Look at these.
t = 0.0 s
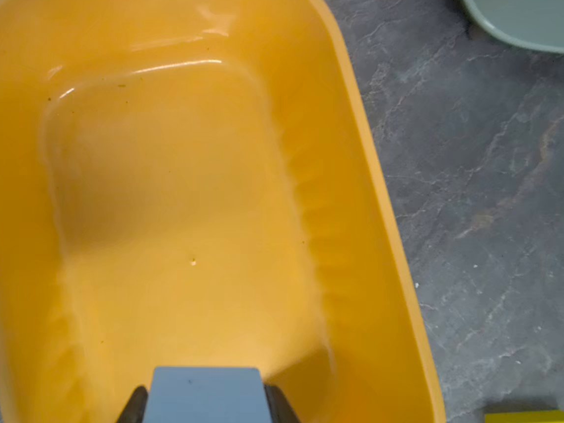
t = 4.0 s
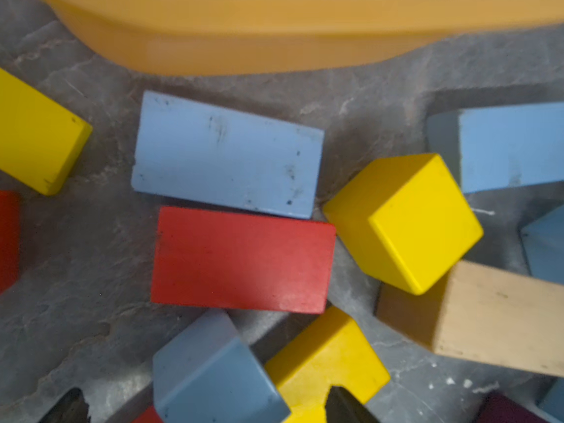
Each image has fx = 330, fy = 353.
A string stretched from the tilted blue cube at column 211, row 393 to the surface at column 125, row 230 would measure 55 mm.
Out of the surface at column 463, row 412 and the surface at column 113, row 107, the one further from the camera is the surface at column 463, row 412.
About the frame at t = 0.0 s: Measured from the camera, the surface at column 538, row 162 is 289 mm away.
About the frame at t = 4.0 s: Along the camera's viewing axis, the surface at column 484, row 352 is 127 mm out.
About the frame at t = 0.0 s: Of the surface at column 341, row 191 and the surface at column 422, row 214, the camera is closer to the surface at column 341, row 191.
